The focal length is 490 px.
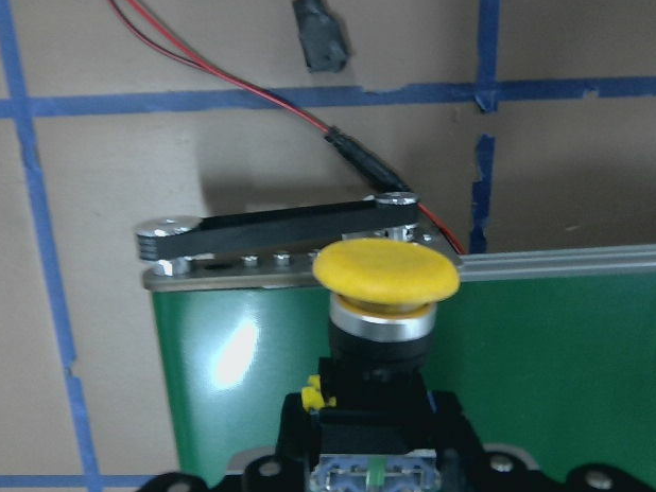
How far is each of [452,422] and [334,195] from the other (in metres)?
0.143

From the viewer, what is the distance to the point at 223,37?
232 mm

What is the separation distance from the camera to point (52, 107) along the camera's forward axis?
0.801 feet

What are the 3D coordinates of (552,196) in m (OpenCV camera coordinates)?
(0.115, -0.025, 0.251)

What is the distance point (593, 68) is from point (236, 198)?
186 millimetres

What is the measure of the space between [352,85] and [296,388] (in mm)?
144

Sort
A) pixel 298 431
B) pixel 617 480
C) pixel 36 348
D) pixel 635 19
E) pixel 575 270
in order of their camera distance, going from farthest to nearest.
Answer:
pixel 36 348, pixel 635 19, pixel 575 270, pixel 298 431, pixel 617 480

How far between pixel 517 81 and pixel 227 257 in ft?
0.524

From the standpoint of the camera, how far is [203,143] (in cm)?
24.7

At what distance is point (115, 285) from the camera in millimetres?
272

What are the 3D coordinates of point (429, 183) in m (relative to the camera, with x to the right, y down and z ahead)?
(0.052, -0.032, 0.250)

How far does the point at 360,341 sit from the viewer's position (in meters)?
0.146

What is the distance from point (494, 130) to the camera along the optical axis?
242mm

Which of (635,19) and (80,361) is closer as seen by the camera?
(635,19)

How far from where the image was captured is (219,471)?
220 millimetres

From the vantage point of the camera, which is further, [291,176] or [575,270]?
[291,176]

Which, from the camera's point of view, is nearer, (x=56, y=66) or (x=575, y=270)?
(x=575, y=270)

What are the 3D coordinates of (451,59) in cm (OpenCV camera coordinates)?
(5.9, -8.9, 23.3)

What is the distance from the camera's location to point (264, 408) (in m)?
0.212

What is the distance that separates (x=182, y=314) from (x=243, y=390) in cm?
4.2

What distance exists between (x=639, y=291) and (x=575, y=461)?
3.28 inches

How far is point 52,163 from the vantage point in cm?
25.3

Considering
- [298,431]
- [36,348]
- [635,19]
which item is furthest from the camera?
[36,348]
